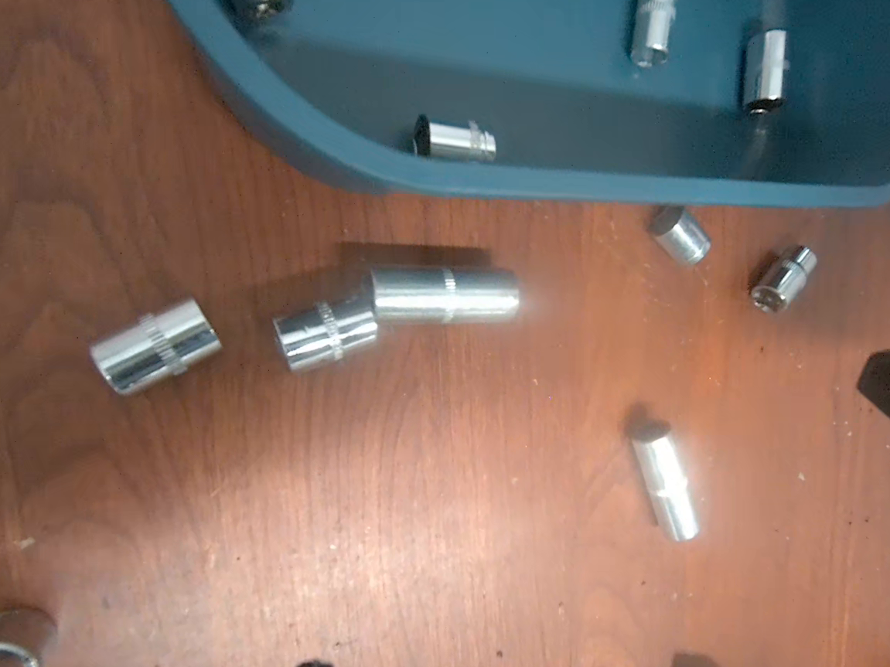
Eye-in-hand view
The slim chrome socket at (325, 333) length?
2.6 cm
